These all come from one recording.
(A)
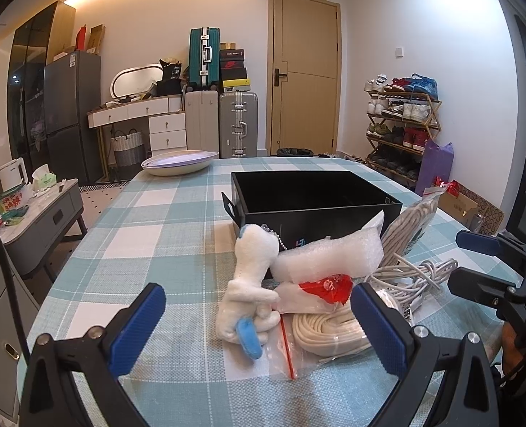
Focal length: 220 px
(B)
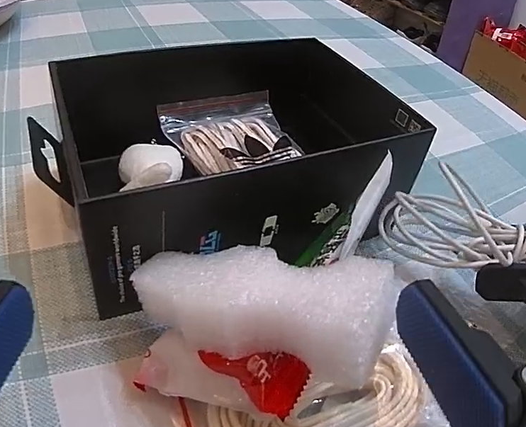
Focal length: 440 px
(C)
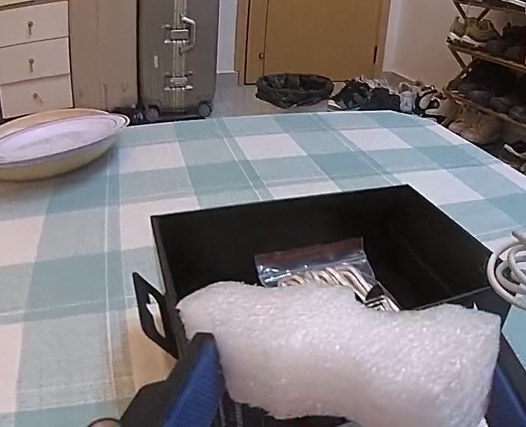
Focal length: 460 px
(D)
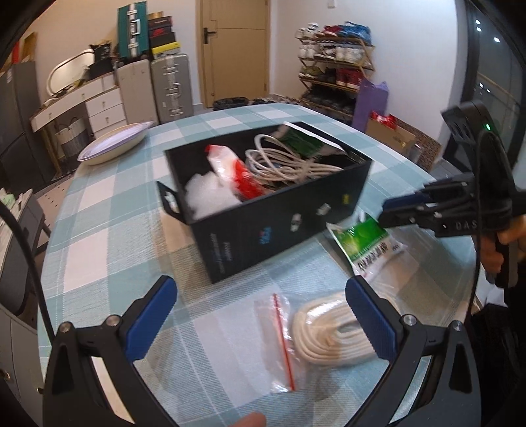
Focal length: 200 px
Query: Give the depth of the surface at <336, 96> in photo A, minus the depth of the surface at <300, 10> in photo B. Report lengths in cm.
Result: 181.6 centimeters.
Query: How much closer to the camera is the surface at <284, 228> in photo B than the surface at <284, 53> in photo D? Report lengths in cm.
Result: 162.3 centimeters.
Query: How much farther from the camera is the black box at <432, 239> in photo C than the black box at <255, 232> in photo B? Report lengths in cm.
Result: 9.0 centimeters.
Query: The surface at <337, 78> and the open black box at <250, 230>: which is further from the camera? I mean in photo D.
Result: The surface at <337, 78>.
